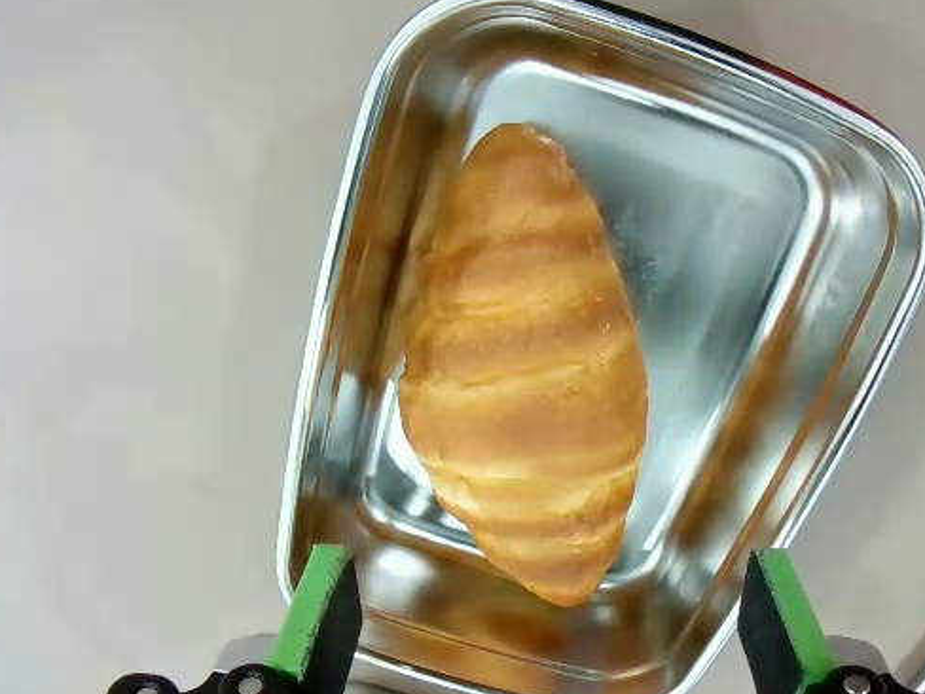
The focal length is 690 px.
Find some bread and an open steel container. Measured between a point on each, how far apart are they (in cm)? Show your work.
Bread: pixel (524, 442), depth ~ 16.8 cm
Open steel container: pixel (836, 258), depth ~ 17.3 cm
Difference across the image ~ 9.6 cm
Depth difference = 17.3 - 16.8 = 0.5 cm
Total distance = sqrt(difference across the image**2 + depth difference**2) = sqrt(9.6**2 + 0.5**2) = 9.6 cm
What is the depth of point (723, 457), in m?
0.21
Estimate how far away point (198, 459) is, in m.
0.23
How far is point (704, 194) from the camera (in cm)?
18.4
